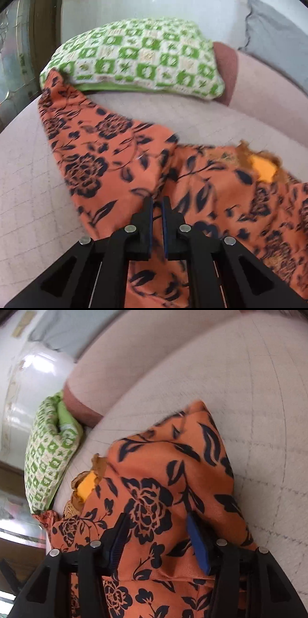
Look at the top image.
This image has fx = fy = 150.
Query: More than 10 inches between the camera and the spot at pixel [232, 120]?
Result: Yep.
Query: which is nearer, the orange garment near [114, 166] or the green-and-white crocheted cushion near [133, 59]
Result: orange garment
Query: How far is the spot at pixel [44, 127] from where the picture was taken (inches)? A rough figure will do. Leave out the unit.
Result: 10
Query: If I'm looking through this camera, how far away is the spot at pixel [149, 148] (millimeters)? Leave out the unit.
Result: 206
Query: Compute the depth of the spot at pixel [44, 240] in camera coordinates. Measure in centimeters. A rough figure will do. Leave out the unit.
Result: 12
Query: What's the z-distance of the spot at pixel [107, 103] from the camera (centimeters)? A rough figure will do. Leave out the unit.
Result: 34
